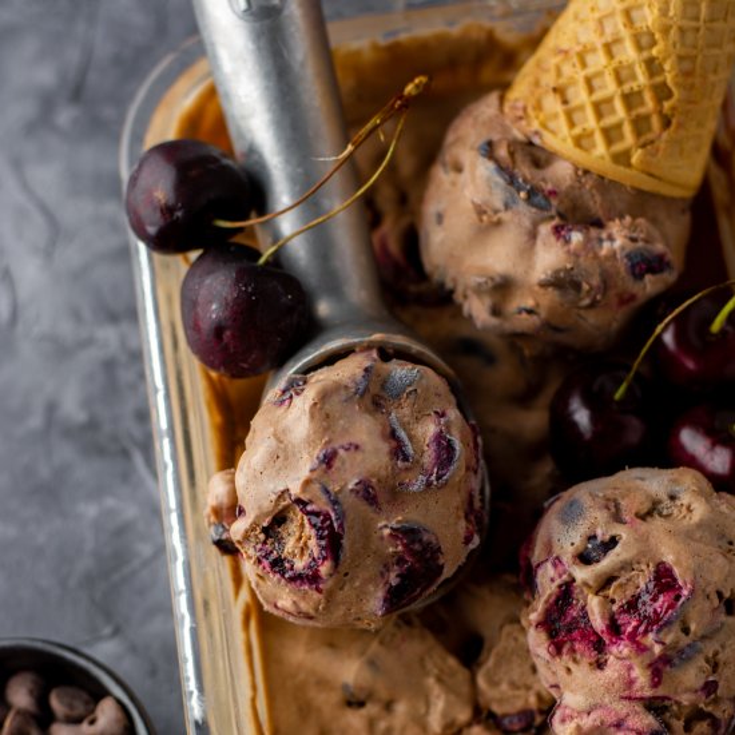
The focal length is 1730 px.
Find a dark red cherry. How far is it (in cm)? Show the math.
Pixel: (241, 312)
Opposite edges: (197, 258), (282, 361)
Size in pixels = sqrt((282 - 197)^2 + (361 - 258)^2) = 134 px
Actual size ≈ 2.7 cm
Depth = focal length * actual size / size in pixels = 1730 * 2.7 / 134 = 34.9 cm
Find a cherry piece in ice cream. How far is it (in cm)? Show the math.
Pixel: (410, 565)
Opposite edges: (400, 608), (418, 525)
Size in pixels = sqrt((418 - 400)^2 + (608 - 525)^2) = 85 px
Actual size ≈ 1.6 cm
Depth = focal length * actual size / size in pixels = 1730 * 1.6 / 85 = 32.6 cm
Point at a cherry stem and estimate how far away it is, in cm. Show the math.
Pixel: (348, 153)
Opposite edges: (227, 227), (428, 80)
Size in pixels = sqrt((428 - 227)^2 + (227 - 80)^2) = 249 px
Actual size ≈ 5.0 cm
Depth = focal length * actual size / size in pixels = 1730 * 5.0 / 249 = 34.7 cm
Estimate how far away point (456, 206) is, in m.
0.36
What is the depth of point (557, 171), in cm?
35.1
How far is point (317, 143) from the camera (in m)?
0.36
